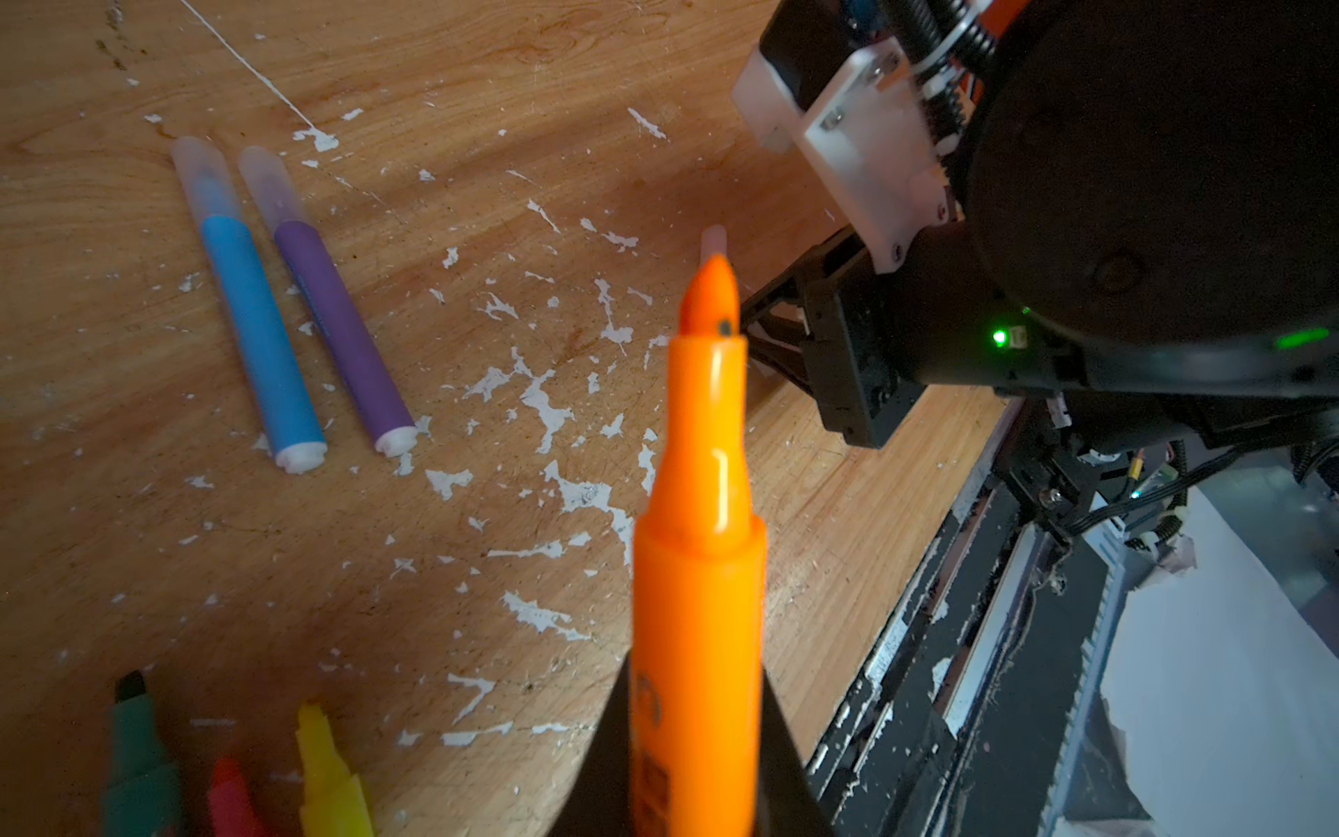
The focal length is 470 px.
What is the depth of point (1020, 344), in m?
0.146
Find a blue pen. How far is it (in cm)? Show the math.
Position in the image: (290, 423)
Edges: (193, 137), (306, 470)
Apparent size = √((306 − 193)² + (470 − 137)²) = 352 px
True size ≈ 13.6 cm
Depth = focal length × true size ÷ apparent size = 470 × 13.6 ÷ 352 = 18.2 cm
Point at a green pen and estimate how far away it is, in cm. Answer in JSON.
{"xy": [141, 800], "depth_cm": 12.8}
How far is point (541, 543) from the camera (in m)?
0.196
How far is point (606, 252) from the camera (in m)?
0.256
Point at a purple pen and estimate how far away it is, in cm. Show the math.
Position in the image: (383, 411)
Edges: (253, 146), (403, 453)
Apparent size = √((403 − 253)² + (453 − 146)²) = 342 px
True size ≈ 13.6 cm
Depth = focal length × true size ÷ apparent size = 470 × 13.6 ÷ 342 = 18.7 cm
